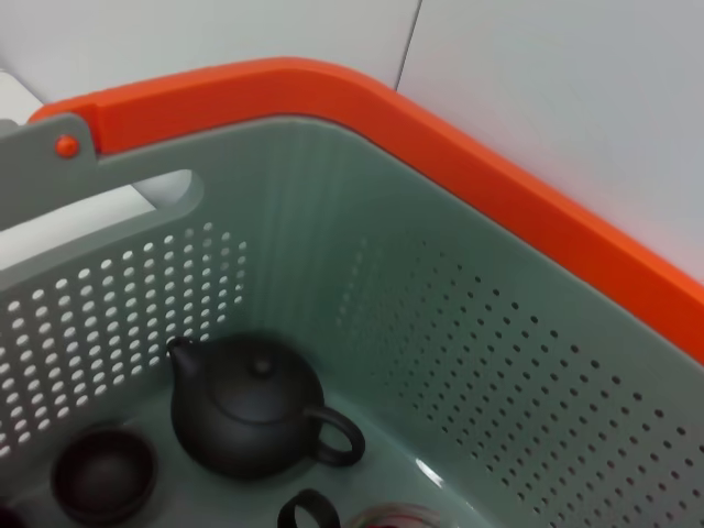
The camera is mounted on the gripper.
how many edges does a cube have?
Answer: a cube has 12 edges.
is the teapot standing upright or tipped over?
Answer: it's standing upright.
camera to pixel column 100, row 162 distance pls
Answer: 26.0 cm
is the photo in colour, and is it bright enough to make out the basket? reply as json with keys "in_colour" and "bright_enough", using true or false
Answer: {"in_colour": true, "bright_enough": true}
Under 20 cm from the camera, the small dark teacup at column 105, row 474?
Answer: no
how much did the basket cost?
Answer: can't tell from a photo
